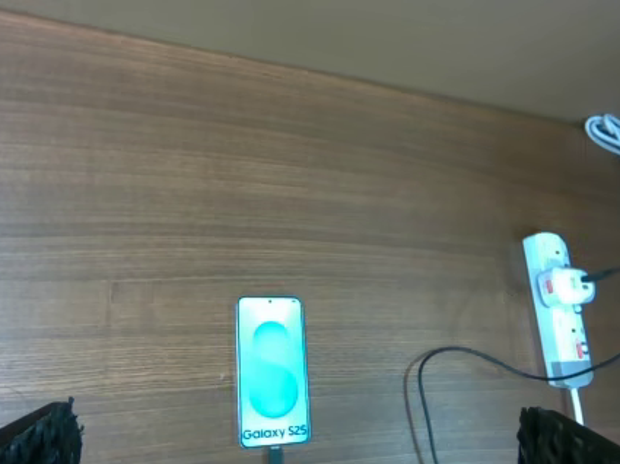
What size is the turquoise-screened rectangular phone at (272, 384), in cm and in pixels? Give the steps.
Real size ≈ 14.3 cm
Opposite edges: (269, 298), (275, 444)
Size in pixels = √((275 − 269)² + (444 − 298)²) = 146 px
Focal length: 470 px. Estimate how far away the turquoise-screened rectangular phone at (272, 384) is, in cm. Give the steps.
Depth = focal length × real size / size in pixels = 470 × 14.3 / 146 = 46.0 cm
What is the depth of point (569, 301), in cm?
59.1
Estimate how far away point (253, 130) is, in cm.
55.1
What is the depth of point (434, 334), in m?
0.565
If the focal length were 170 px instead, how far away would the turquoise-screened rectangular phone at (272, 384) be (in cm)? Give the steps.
Depth = focal length × real size / size in pixels = 170 × 14.3 / 146 = 16.7 cm
